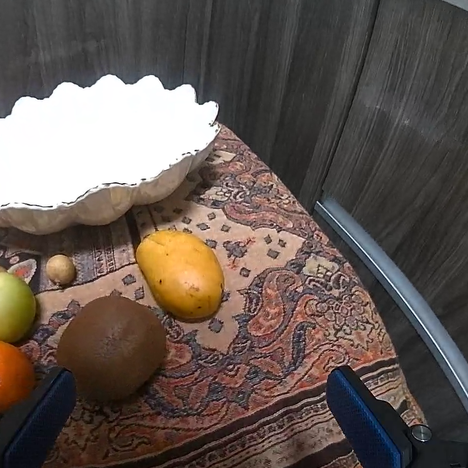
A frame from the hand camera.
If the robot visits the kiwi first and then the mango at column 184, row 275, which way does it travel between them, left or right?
right
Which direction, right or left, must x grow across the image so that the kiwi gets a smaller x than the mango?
right
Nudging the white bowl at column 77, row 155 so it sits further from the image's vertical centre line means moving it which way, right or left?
left
